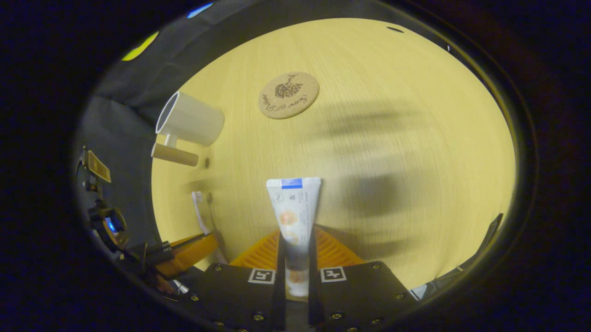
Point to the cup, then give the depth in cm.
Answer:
(191, 121), 17.2 cm

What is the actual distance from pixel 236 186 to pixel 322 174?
0.401 feet

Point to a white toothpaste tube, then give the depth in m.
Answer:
[292, 207], 0.122 m

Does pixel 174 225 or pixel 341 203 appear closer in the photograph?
pixel 341 203

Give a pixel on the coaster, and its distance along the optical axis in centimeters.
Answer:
(289, 94), 18.6 centimeters

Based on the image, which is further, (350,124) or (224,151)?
(224,151)

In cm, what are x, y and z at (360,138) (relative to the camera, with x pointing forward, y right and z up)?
(14.7, 7.1, 3.9)

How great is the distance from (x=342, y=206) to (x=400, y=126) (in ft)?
0.398

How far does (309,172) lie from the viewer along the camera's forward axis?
0.163m

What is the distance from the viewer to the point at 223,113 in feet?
0.786

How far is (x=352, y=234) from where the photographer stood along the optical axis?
5.37 inches

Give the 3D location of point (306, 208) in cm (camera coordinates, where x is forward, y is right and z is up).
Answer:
(12.3, 0.9, -3.7)

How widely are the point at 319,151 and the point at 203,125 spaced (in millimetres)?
186

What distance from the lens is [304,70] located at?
0.187m

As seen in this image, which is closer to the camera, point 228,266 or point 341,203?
point 228,266

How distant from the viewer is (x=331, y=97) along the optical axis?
16.5 centimetres

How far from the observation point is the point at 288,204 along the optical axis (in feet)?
0.405

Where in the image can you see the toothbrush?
[204,226]

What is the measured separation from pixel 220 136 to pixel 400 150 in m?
0.268

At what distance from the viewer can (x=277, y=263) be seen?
0.254 ft

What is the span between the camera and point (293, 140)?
0.577 feet
